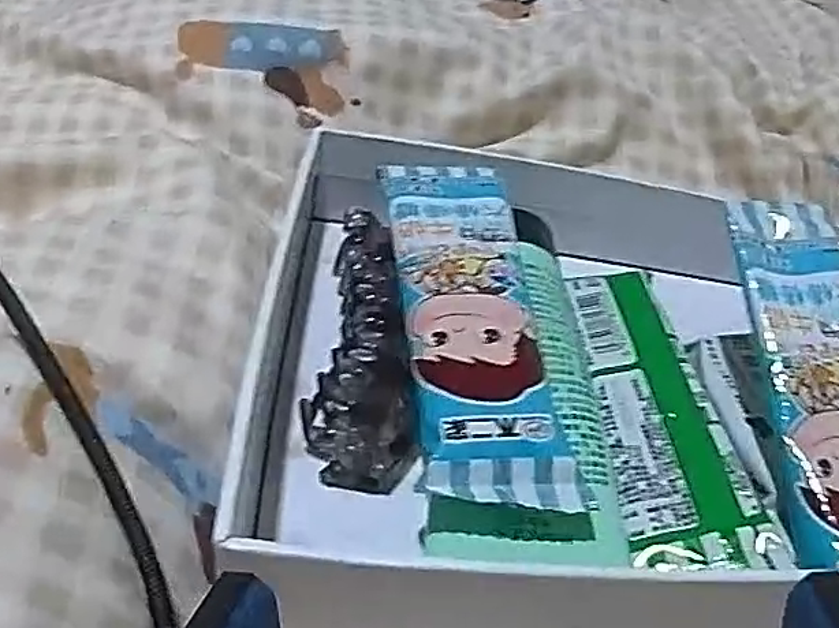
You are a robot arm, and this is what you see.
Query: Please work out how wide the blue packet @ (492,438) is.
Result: 3.4 cm
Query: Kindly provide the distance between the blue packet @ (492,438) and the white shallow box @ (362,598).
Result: 5.6 cm
